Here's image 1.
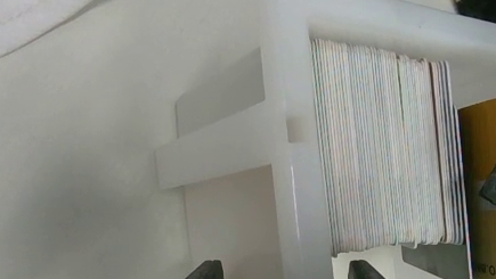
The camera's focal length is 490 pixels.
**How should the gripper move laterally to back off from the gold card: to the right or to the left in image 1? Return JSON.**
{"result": "left"}

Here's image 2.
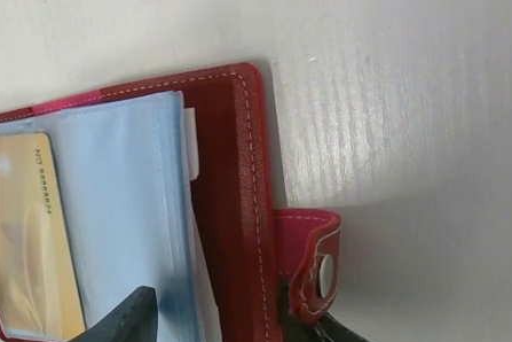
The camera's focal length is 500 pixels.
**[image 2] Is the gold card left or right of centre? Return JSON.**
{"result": "left"}

